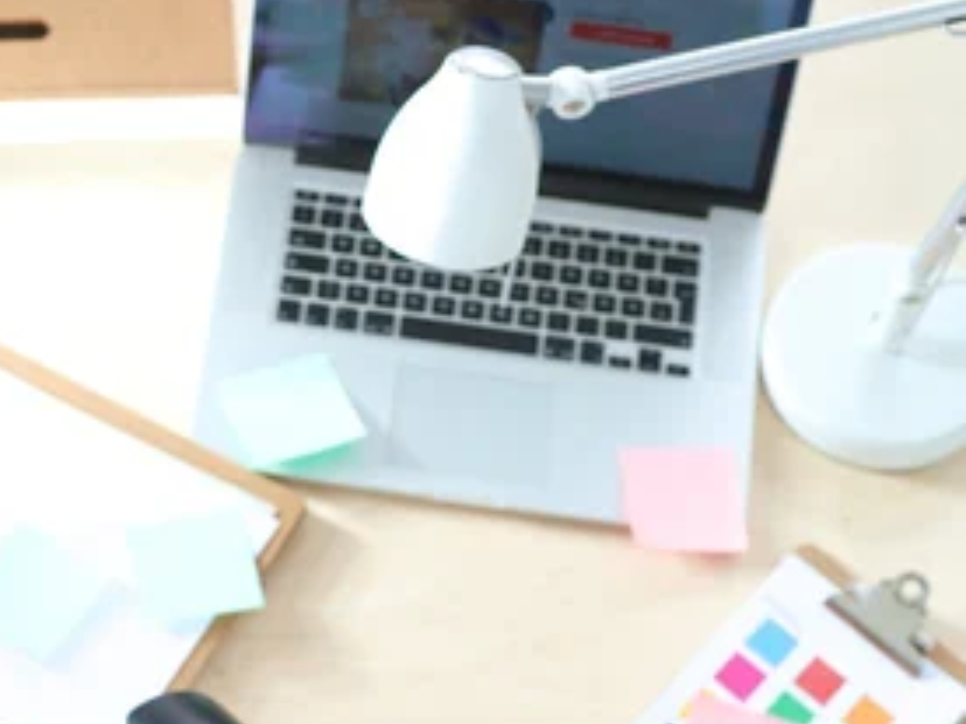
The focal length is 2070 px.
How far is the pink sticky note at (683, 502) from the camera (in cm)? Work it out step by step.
Edge pixels: (622, 502), (746, 502)
True size ≈ 7.7 cm
Size in pixels = 746 - 622 = 124 px
Distance from the camera = focal length × true size / size in pixels = 2070 × 7.7 / 124 = 128.5 cm
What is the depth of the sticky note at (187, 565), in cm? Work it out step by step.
Edge pixels: (128, 567), (259, 568)
True size ≈ 7.9 cm
Size in pixels = √((259 - 128)² + (568 - 567)²) = 131 px
Distance from the camera = focal length × true size / size in pixels = 2070 × 7.9 / 131 = 124.8 cm
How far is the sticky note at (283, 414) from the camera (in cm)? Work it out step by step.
Edge pixels: (228, 444), (350, 396)
True size ≈ 8.2 cm
Size in pixels = √((350 - 228)² + (444 - 396)²) = 131 px
Distance from the camera = focal length × true size / size in pixels = 2070 × 8.2 / 131 = 129.6 cm
